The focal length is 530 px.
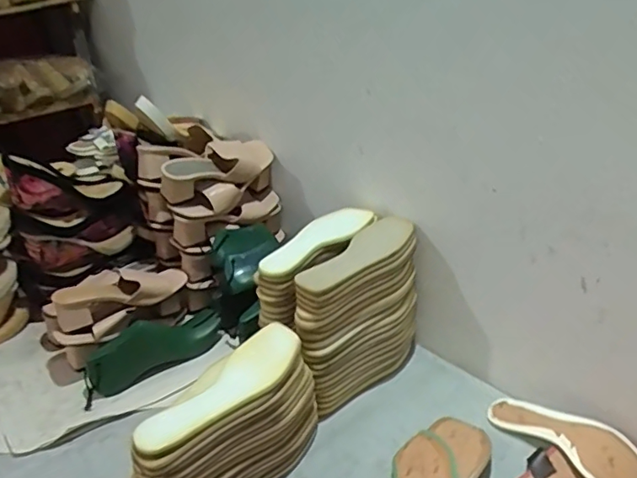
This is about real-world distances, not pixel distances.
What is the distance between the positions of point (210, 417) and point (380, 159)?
18.35 inches

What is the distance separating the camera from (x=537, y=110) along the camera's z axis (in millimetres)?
644

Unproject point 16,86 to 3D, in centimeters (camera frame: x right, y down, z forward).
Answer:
(-72.8, -36.8, 127.8)

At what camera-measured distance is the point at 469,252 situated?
0.811 m

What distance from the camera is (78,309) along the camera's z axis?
35.31 inches

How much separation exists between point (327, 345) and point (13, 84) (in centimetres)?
103.6

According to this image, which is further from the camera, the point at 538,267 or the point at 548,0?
the point at 538,267

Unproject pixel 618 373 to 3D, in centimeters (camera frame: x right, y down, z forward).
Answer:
(38.2, 17.1, 67.5)

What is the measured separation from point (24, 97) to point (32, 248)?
56.5 cm

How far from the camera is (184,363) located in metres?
0.950

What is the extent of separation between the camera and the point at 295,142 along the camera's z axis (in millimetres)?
1011

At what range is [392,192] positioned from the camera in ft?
2.858

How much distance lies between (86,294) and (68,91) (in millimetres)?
778

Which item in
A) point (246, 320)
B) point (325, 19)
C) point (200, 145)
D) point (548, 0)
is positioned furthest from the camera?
point (200, 145)

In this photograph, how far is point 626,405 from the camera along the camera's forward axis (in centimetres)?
67.5

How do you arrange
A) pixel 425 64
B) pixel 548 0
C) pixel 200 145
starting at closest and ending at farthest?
pixel 548 0 < pixel 425 64 < pixel 200 145

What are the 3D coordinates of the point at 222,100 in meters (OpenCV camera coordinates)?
(-0.211, -0.302, 1.157)

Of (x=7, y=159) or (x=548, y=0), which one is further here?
(x=7, y=159)

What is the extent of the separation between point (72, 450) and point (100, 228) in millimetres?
454

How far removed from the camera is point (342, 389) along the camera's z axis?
0.831m

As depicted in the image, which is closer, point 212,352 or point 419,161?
point 419,161

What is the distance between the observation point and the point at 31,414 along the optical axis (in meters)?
0.859

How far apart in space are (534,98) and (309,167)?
46.2 centimetres
